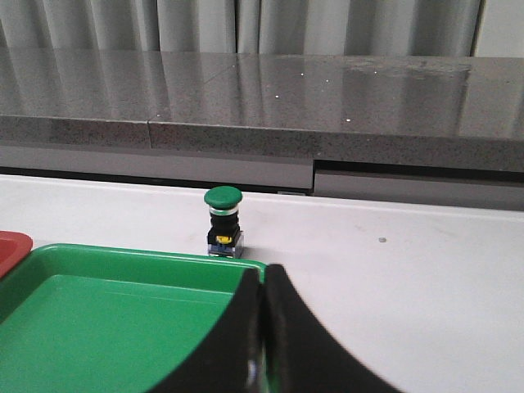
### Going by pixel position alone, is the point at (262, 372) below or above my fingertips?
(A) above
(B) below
B

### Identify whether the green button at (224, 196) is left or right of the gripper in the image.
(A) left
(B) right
A

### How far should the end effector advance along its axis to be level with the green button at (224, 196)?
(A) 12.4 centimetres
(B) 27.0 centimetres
B

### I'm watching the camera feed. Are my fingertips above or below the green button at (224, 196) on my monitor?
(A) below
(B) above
A

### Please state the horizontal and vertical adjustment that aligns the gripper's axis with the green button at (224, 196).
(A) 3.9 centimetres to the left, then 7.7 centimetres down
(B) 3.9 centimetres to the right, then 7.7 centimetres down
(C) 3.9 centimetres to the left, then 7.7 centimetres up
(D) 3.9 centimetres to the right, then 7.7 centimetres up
A

